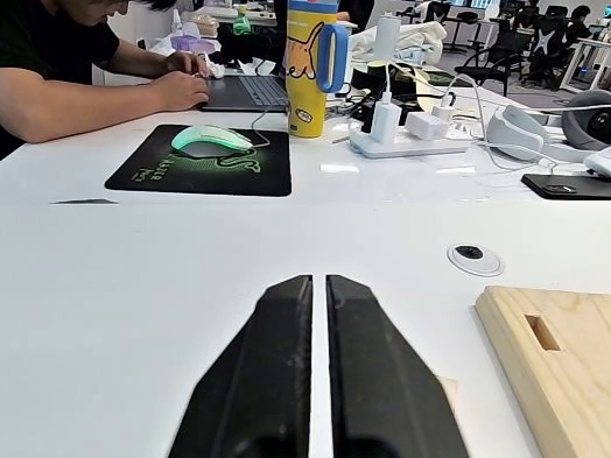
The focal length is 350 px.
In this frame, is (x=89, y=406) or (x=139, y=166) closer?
(x=89, y=406)

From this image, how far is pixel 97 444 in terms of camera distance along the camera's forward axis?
0.193 meters

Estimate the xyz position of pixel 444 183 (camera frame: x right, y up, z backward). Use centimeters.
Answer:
(21.7, 7.0, -55.1)

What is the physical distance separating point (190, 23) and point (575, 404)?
55.09 inches

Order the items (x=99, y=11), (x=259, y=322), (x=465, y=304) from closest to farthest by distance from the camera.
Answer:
(x=259, y=322) < (x=465, y=304) < (x=99, y=11)

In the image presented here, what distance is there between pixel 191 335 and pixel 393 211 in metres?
0.294

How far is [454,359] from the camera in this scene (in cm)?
25.7

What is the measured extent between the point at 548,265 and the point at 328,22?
48.0 cm

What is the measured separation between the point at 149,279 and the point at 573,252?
45.4cm

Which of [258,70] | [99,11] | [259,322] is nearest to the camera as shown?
[259,322]

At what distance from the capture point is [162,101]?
28.84 inches

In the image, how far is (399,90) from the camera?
3.156ft

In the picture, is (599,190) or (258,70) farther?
(258,70)

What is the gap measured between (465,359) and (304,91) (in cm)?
53.2

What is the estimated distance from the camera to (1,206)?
40.4 cm

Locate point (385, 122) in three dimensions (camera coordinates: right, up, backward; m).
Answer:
(0.133, 0.174, -0.600)

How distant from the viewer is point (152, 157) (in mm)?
550

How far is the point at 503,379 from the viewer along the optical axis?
0.245m

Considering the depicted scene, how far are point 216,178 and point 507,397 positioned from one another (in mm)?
423

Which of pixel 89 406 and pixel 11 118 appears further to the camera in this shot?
pixel 11 118

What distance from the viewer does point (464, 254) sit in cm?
37.9

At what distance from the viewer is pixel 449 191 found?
525 millimetres

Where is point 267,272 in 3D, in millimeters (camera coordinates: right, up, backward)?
(-36, -42, -335)
